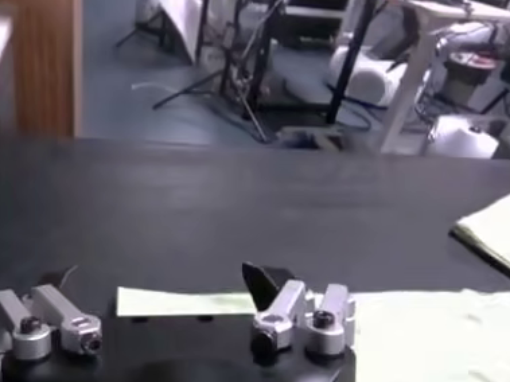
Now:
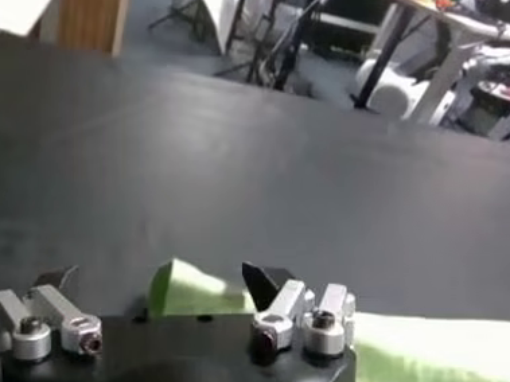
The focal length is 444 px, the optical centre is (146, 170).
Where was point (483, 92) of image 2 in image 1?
[456, 63]
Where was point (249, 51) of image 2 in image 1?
[220, 57]
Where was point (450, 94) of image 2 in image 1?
[426, 74]
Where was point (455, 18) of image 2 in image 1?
[420, 4]
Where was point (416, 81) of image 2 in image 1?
[391, 65]
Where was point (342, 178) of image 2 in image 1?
[339, 260]
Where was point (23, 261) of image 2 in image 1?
out of view
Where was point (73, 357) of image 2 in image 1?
on the gripper
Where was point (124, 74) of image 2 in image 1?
[77, 163]
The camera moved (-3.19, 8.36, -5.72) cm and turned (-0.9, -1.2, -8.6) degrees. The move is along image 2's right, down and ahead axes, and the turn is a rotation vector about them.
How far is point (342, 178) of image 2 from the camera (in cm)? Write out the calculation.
In image 1: (339, 260)
Lens distortion: small
Without the rotation = (339, 260) rotated by (0.9, 1.2, 8.6) degrees = (334, 282)
Disparity in y = 282 - 178 = 104 px
Pixels from centre = 282 - 170 = 112 px
Depth = (focal length × move down - pixels from centre × move ahead) / disparity = (444 × 8.36 - 112 × (-5.72)) / 104 = (3711.84 - (-640.64)) / 104 = 4352.48 / 104 = 41.9 cm
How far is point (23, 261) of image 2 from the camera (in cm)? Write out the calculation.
In image 1: out of view, so can't triangulate
Depth by eye ≈ 25.5 cm
